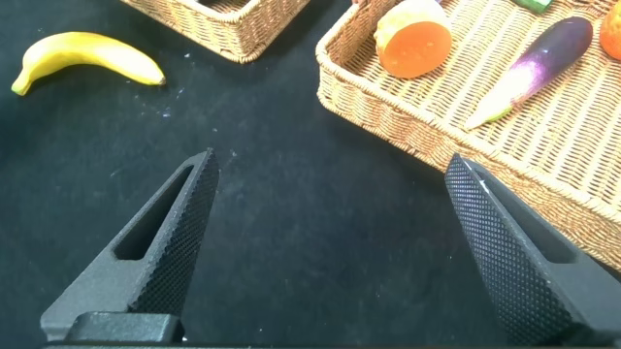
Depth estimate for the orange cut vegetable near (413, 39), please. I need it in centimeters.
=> 31.4 cm
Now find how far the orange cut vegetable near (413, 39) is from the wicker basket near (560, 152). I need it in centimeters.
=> 18.9 cm
